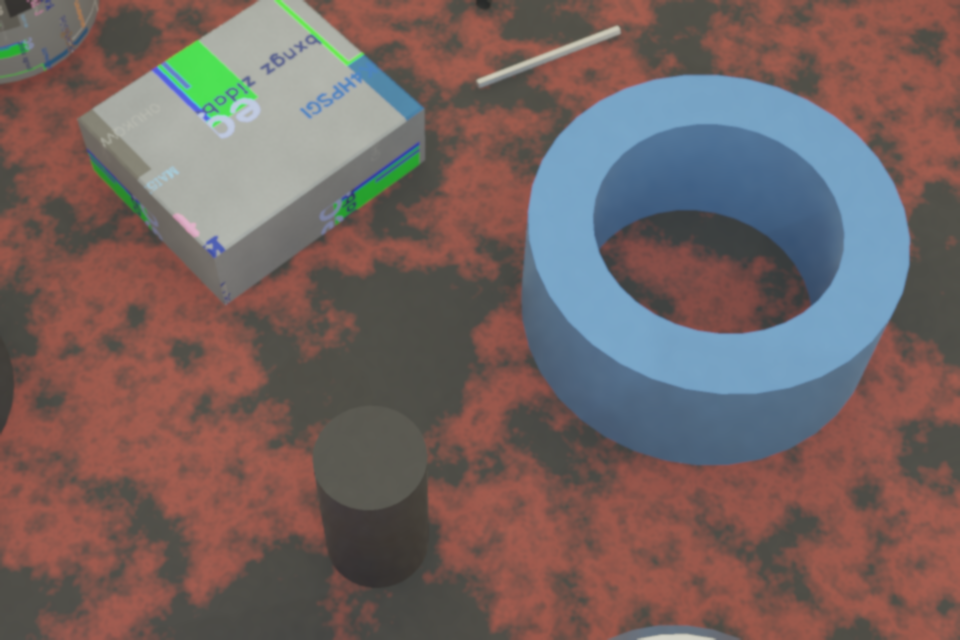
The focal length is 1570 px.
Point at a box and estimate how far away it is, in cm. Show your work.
Pixel: (254, 142)
Opposite edges: (142, 218), (365, 56)
Size in pixels = √((365 - 142)² + (218 - 56)²) = 276 px
True size ≈ 9.2 cm
Distance from the camera = focal length × true size / size in pixels = 1570 × 9.2 / 276 = 52.3 cm
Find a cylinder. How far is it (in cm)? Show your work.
Pixel: (373, 495)
Opposite edges: (318, 498), (427, 495)
Size in pixels = √((427 - 318)² + (498 - 495)²) = 109 px
True size ≈ 3.0 cm
Distance from the camera = focal length × true size / size in pixels = 1570 × 3.0 / 109 = 43.2 cm
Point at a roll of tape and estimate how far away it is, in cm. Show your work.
Pixel: (750, 181)
Opposite edges: (617, 442), (787, 92)
Size in pixels = √((787 - 617)² + (442 - 92)²) = 389 px
True size ≈ 12.4 cm
Distance from the camera = focal length × true size / size in pixels = 1570 × 12.4 / 389 = 50.0 cm
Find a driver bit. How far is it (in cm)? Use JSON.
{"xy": [547, 57], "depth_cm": 56.4}
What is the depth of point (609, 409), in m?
0.476
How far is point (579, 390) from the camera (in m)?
0.481
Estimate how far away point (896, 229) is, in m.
0.475
